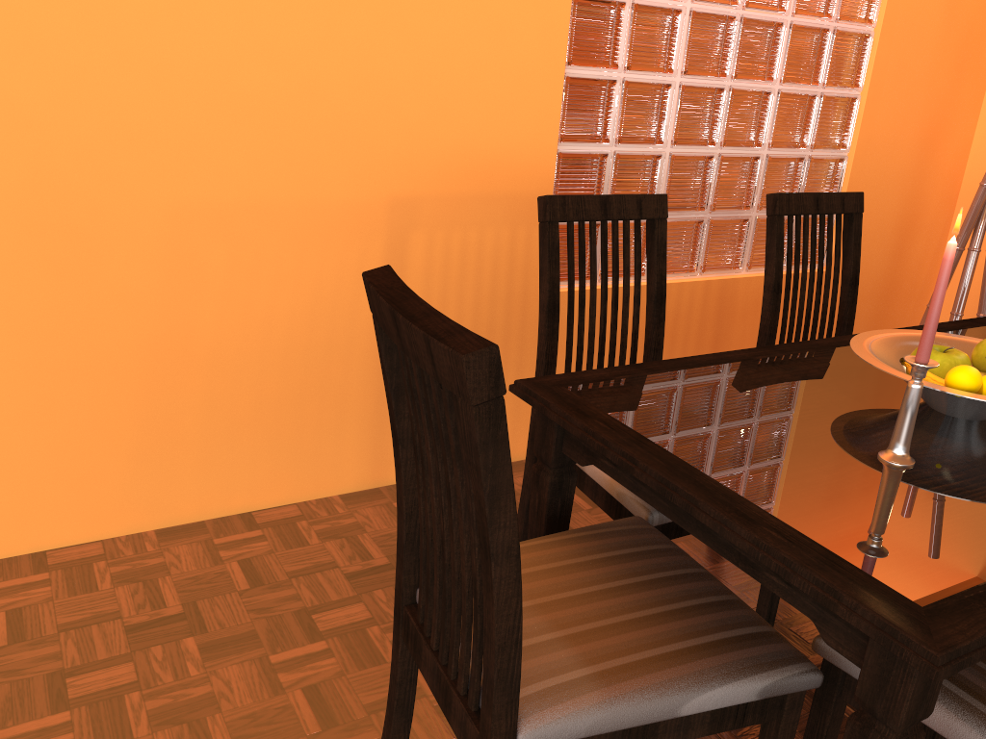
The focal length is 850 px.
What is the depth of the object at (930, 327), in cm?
103.5
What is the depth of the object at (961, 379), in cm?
118.4
